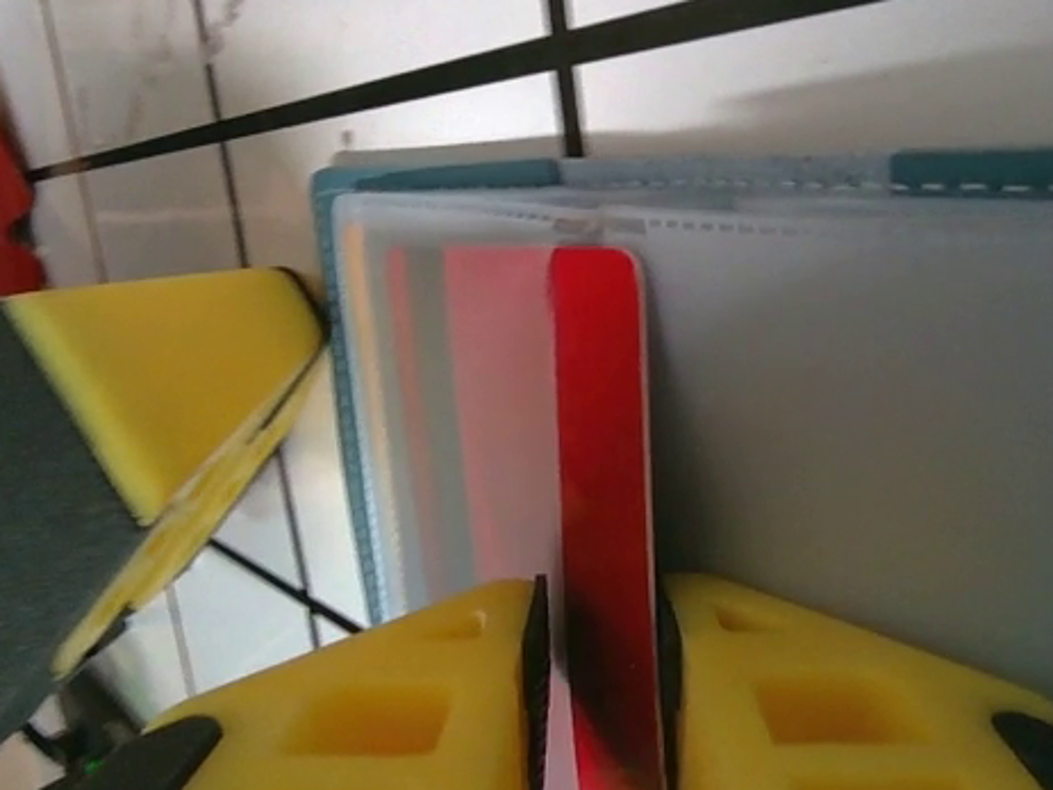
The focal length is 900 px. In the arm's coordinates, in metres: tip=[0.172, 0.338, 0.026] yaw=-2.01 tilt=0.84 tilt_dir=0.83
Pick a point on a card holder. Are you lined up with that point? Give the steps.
Card holder: at (992, 488)
Where the gripper would land if it went straight down: (601, 623)
Offset right in the picture ≈ 0.035 m
Offset up in the picture ≈ 0.024 m
Picture right, in the arm's axes = (cos(yaw), sin(yaw)) = (cos(-2.01), sin(-2.01)) = (-0.425, -0.905)
Picture up, in the arm's axes = (-sin(yaw), cos(yaw)) = (0.905, -0.425)
Move = offset right × picture right + offset up × picture up = 0.035 × (-0.425, -0.905) + 0.024 × (0.905, -0.425) = (0.007, -0.042) m
New position = tip + move = (0.172, 0.338) + (0.007, -0.042) = (0.179, 0.296) m
Distance to move = √(0.007² + (-0.042)²) = 0.043 m
Lined up (within 0.02 m)? 0.043 ≥ 0.02, so no
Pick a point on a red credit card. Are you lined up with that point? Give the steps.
Red credit card: at (601, 420)
Where the gripper would land if it went straight down: (601, 623)
Offset right in the picture ≈ 0.001 m
Offset up in the picture ≈ 0.022 m
Picture right, in the arm's axes = (cos(yaw), sin(yaw)) = (cos(-2.01), sin(-2.01)) = (-0.425, -0.905)
Picture up, in the arm's axes = (-sin(yaw), cos(yaw)) = (0.905, -0.425)
Move = offset right × picture right + offset up × picture up = 0.001 × (-0.425, -0.905) + 0.022 × (0.905, -0.425) = (0.019, -0.010) m
New position = tip + move = (0.172, 0.338) + (0.019, -0.010) = (0.191, 0.328) m
Distance to move = √(0.019² + (-0.010)²) = 0.021 m
Lined up (within 0.02 m)? 0.021 ≥ 0.02, so no
